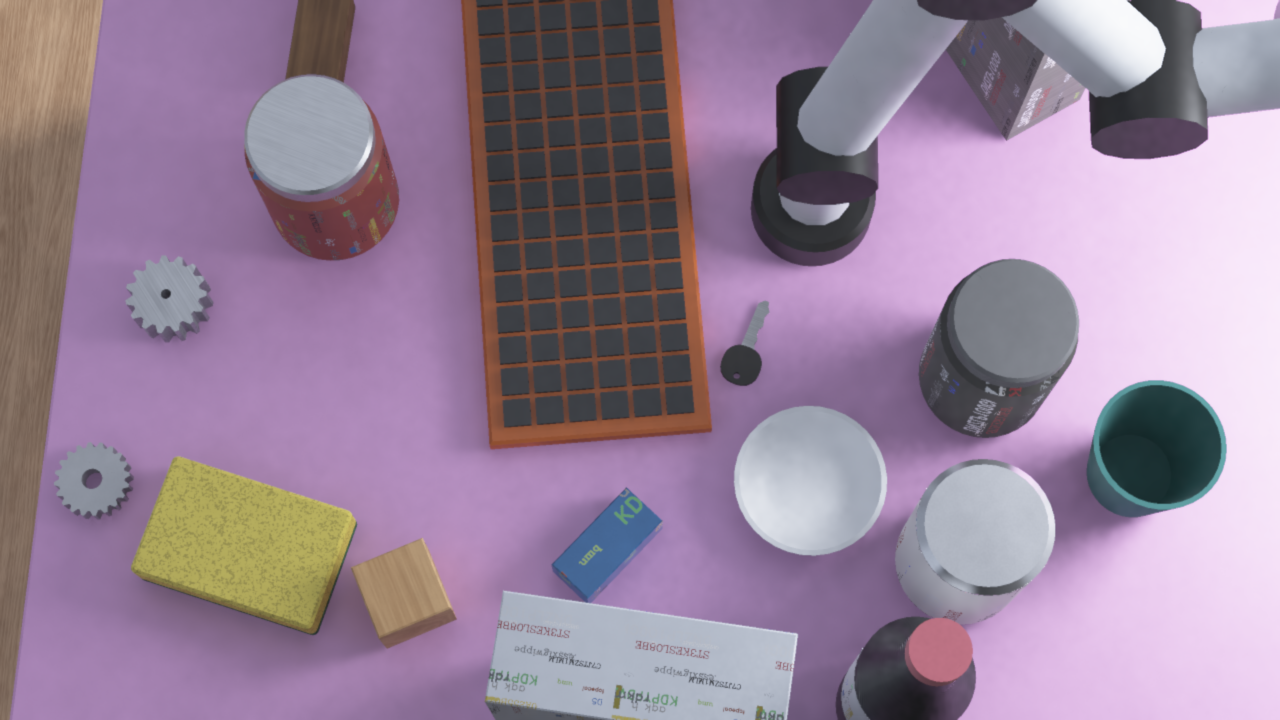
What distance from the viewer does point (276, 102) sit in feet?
4.040

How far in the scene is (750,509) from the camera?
1270mm

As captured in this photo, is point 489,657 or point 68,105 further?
point 68,105

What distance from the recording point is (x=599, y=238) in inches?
51.72

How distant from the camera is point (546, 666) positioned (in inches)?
41.68

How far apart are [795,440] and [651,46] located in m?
0.258

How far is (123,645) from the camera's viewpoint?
126.7 centimetres

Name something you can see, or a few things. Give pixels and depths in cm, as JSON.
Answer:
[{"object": "box", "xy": [607, 546], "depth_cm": 125.6}, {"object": "gear", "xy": [80, 473], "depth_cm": 128.2}]

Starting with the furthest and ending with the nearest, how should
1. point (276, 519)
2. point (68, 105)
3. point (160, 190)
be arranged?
point (68, 105) → point (160, 190) → point (276, 519)

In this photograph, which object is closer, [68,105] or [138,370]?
[138,370]

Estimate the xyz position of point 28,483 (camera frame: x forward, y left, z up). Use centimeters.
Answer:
(219.6, 60.7, -12.3)

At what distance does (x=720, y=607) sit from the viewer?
127.2 cm

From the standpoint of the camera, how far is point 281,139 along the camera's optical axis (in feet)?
4.021

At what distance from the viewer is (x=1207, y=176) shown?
4.401 feet

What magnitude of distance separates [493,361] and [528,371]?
0.85 inches

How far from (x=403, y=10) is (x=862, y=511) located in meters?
0.421

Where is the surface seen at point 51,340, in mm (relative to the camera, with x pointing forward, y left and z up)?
(2235, 595, 20)

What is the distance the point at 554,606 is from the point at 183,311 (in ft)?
1.168
